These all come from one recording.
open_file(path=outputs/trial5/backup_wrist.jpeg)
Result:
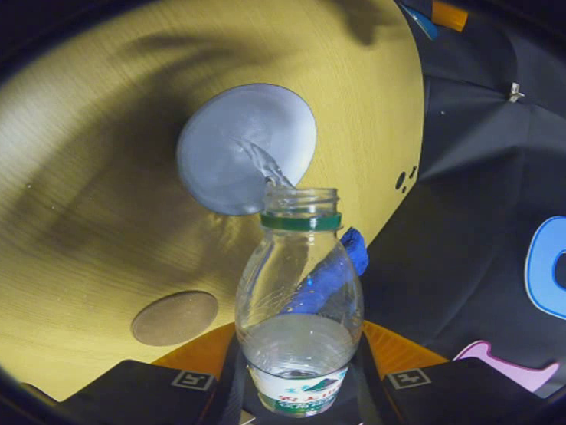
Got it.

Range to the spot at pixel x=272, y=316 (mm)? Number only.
93

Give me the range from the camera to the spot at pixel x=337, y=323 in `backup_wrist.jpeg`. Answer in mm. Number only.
93

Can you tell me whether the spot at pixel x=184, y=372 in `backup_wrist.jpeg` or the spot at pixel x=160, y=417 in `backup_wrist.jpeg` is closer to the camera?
spot at pixel x=160, y=417 in `backup_wrist.jpeg`

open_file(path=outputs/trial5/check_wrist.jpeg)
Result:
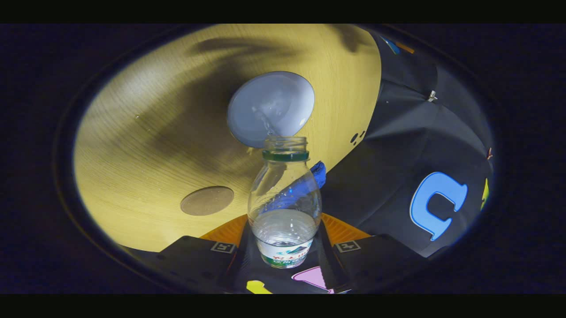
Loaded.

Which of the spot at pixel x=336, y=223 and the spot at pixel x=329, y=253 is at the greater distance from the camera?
spot at pixel x=336, y=223

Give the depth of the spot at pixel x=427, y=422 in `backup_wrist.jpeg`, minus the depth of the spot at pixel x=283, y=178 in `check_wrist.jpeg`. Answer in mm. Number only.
-62

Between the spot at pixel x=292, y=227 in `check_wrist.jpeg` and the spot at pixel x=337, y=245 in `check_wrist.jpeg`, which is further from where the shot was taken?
spot at pixel x=292, y=227 in `check_wrist.jpeg`

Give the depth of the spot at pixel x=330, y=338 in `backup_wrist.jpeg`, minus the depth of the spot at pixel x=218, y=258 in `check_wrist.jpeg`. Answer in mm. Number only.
29

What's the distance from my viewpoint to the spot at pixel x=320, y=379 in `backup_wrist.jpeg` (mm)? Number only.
89

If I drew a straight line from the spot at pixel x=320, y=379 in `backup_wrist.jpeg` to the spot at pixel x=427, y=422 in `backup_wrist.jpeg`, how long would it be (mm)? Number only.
61

